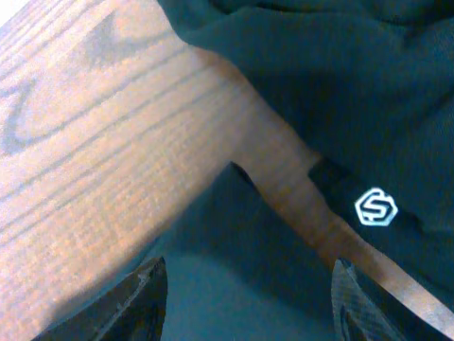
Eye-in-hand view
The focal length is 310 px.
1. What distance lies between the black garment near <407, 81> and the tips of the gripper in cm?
9.5
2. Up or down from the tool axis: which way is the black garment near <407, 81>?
up
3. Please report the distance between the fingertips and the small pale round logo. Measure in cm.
6.5
